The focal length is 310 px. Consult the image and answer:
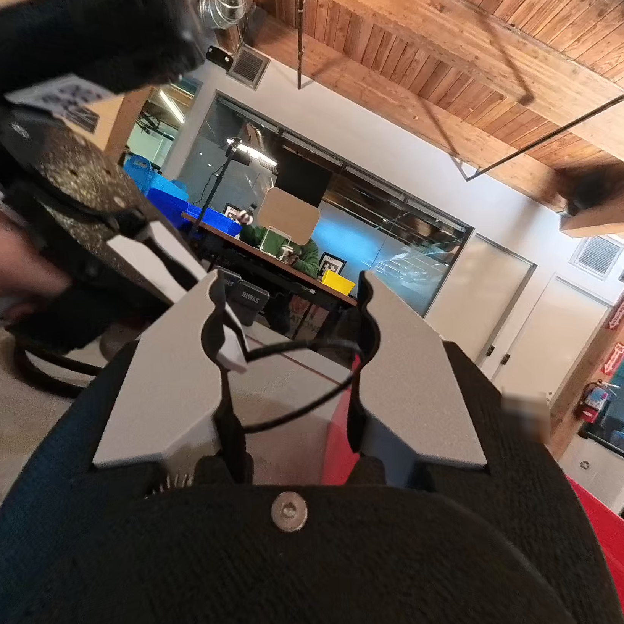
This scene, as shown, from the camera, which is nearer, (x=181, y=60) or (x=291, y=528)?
(x=291, y=528)

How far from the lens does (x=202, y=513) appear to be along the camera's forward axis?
50mm

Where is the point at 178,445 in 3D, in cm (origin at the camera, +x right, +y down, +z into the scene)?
(-2.8, 2.8, 6.4)

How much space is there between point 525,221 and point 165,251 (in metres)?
4.97

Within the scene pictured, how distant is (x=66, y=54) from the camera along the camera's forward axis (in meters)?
0.10

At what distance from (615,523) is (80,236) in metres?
0.39

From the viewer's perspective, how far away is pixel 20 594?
0.145ft

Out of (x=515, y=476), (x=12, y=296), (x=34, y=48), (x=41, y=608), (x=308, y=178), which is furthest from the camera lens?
(x=308, y=178)

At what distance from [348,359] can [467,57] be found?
3.32 metres

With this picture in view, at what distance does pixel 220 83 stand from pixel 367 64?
1796 millimetres

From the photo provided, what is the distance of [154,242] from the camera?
0.16 metres

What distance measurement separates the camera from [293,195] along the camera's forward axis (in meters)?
1.75

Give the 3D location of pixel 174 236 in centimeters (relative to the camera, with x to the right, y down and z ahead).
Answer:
(-8.7, -4.8, 18.7)

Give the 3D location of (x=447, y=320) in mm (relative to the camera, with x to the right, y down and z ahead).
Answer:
(1805, 84, 4266)

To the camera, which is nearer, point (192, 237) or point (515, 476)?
point (515, 476)

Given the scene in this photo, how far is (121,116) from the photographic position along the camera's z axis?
2.38m

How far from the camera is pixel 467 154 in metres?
3.84

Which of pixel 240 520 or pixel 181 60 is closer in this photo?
pixel 240 520

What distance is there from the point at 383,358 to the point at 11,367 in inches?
10.51

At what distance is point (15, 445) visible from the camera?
16.2 cm

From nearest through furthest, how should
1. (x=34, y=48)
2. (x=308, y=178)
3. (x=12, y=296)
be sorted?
(x=34, y=48)
(x=12, y=296)
(x=308, y=178)

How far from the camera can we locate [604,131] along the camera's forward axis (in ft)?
8.83

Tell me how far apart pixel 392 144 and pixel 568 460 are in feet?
13.96
